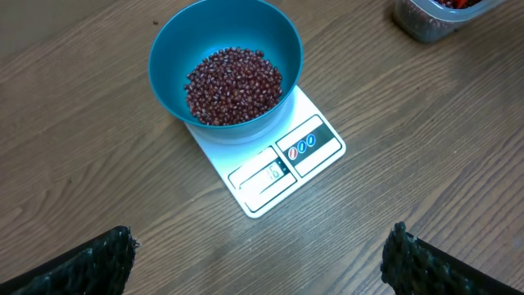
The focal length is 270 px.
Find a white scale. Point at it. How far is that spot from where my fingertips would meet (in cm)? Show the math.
Where the fingertips would meet: at (260, 242), depth ~ 9.5 cm
White scale: at (266, 162), depth ~ 33.2 cm
Forward = object depth - fingertip depth = 33.2 - 9.5 = 23.7 cm
Right of the fingertips ~ 0.5 cm
Down from the fingertips ~ -1.6 cm
Straight-line distance = sqrt(forward**2 + right**2 + down**2) = sqrt(23.7**2 + 0.5**2 + (-1.6)**2) = 23.8 cm
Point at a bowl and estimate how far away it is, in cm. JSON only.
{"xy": [217, 24], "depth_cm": 33.7}
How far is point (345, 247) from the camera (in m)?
0.31
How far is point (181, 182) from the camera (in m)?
0.35
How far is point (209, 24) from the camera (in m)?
0.33
